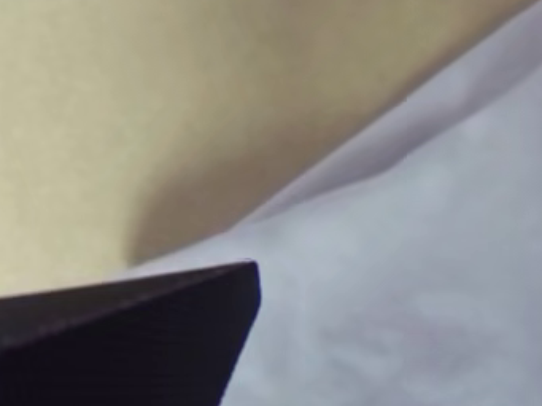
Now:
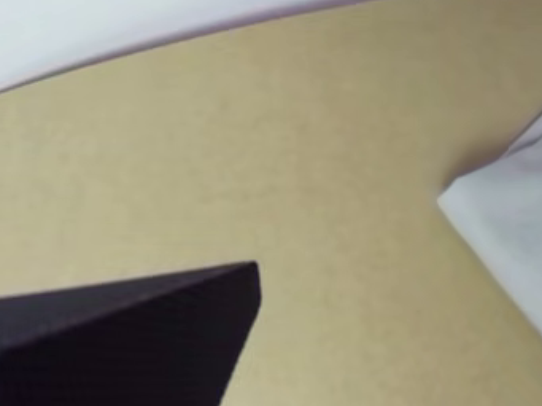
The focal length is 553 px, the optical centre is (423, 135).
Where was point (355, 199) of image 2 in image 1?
out of view
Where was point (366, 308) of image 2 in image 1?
out of view
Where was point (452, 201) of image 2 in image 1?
hidden
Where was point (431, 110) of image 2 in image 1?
[83, 109]
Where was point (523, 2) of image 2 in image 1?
out of view
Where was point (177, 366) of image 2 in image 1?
on the gripper
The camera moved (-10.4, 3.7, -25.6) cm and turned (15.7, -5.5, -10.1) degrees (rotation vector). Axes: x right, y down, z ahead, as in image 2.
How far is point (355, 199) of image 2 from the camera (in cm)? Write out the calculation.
Same point in image 1: out of view, so can't triangulate
Estimated depth ~ 38.3 cm
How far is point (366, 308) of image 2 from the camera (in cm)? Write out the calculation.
Same point in image 1: out of view, so can't triangulate
Estimated depth ~ 35.2 cm
